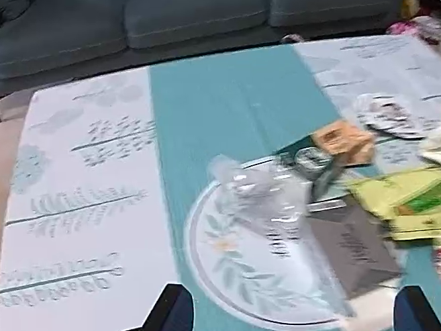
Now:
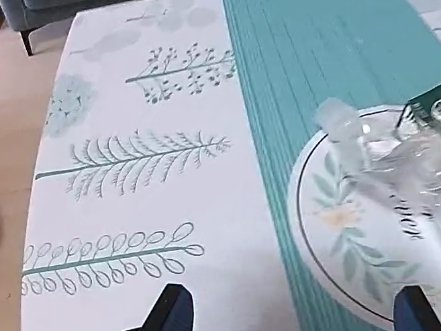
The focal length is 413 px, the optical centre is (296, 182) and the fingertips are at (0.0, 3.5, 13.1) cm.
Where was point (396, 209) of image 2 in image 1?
[267, 236]
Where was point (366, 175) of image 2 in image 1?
[241, 211]
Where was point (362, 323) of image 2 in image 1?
[238, 322]
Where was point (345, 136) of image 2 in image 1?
[230, 183]
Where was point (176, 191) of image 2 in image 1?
[106, 230]
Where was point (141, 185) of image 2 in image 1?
[81, 227]
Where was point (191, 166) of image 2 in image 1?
[117, 212]
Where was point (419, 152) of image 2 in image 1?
[273, 191]
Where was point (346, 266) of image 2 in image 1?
[226, 280]
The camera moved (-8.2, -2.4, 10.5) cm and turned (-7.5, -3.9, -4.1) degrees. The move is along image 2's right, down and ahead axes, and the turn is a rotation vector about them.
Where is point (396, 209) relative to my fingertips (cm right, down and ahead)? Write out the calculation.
In image 1: (267, 236)
Lens distortion: small
With the camera's turn undone = (267, 236) rotated by (7.5, 3.9, 4.1) degrees = (293, 180)
Disparity in x = 293 − 396 = -103 px
Pixels from centre = 293 − 296 = -3 px
Depth = (focal length × move right − pixels from centre × move ahead) ÷ disparity = (413 × (-8.2) − (-3) × 10.5) ÷ (-103) = (-3386.6 − (-31.5)) ÷ (-103) = -3355.1 ÷ (-103) = 32.6 cm
Right of the camera ≈ 8.1 cm
Down from the camera ≈ 2.2 cm
From the fingertips = (right, down, depth) − fingertips = (8.1, 2.2, 32.6) − (0.0, 3.5, 13.1) = (8.1, -1.3, 19.5) cm
Is that point where the fingertips would close? no
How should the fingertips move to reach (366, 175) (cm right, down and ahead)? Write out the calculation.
In image 1: (241, 211)
Lens distortion: small
With the camera's turn undone = (241, 211) rotated by (7.5, 3.9, 4.1) degrees = (269, 154)
Disparity in x = 269 − 366 = -97 px
Pixels from centre = 269 − 296 = -27 px
Depth = (focal length × move right − pixels from centre × move ahead) ÷ disparity = (413 × (-8.2) − (-27) × 10.5) ÷ (-97) = (-3386.6 − (-283.5)) ÷ (-97) = -3103.1 ÷ (-97) = 32.0 cm
Right of the camera = (x − centre x) × depth ÷ focal length = (366 − 296) × 32.0 ÷ 413 = 5.4 cm
Down from the camera = (y − centre y) × depth ÷ focal length = (175 − 182) × 32.0 ÷ 413 = -0.5 cm
From the fingertips = (right, down, depth) − fingertips = (5.4, -0.5, 32.0) − (0.0, 3.5, 13.1) = (5.4, -4.0, 18.9) cm
Is that point where the fingertips would close? no
